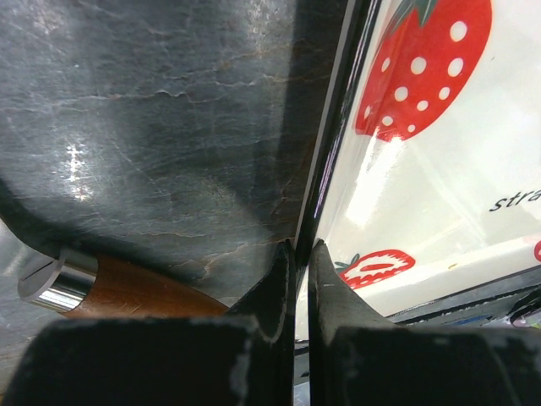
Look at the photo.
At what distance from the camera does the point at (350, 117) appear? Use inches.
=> The distance from the camera to the point at (350, 117) is 4.3 inches.
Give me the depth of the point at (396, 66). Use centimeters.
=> The point at (396, 66) sits 9.9 centimeters from the camera.
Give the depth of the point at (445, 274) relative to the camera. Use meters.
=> The depth of the point at (445, 274) is 0.267 meters.
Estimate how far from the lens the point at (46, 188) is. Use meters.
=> The distance between the lens and the point at (46, 188) is 0.102 meters.
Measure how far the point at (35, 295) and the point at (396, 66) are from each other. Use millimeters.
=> The estimated distance from the point at (396, 66) to the point at (35, 295) is 120 millimeters.
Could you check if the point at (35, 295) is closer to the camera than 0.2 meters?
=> Yes
